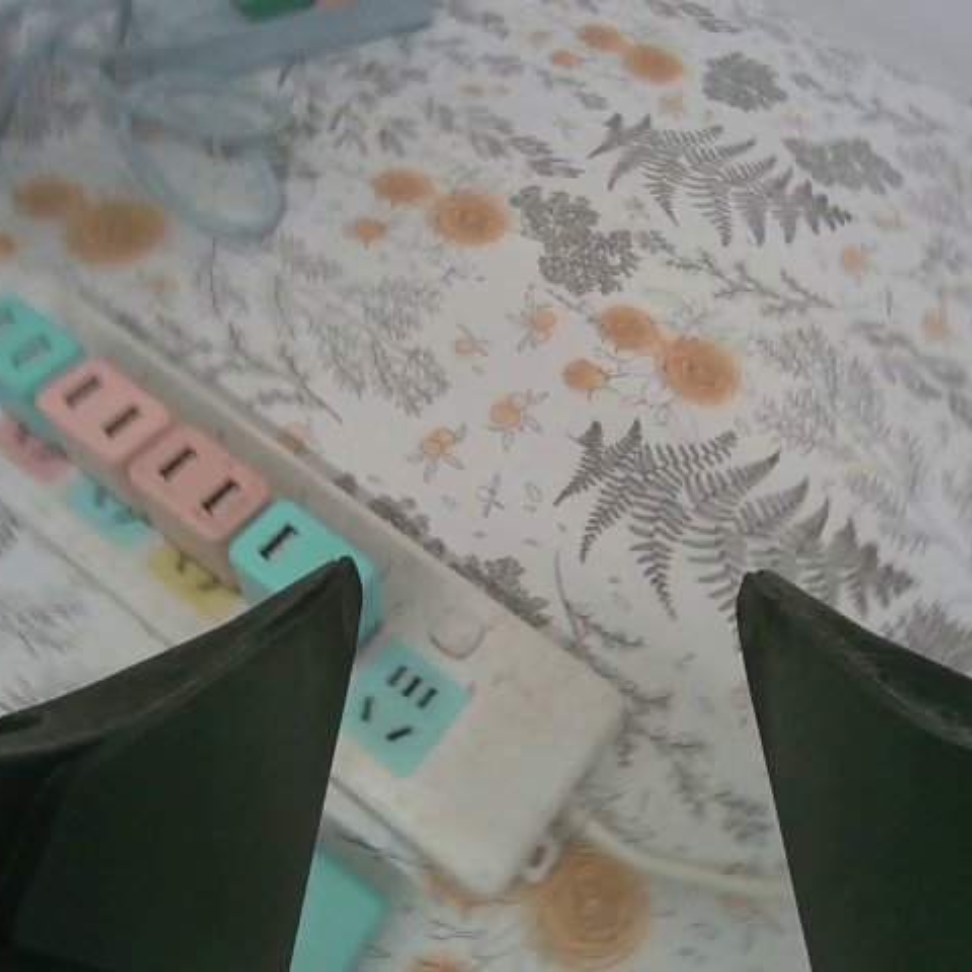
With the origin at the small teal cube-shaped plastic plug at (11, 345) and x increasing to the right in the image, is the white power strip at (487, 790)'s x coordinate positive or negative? positive
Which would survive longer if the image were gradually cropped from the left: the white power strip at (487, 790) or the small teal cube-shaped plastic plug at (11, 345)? the white power strip
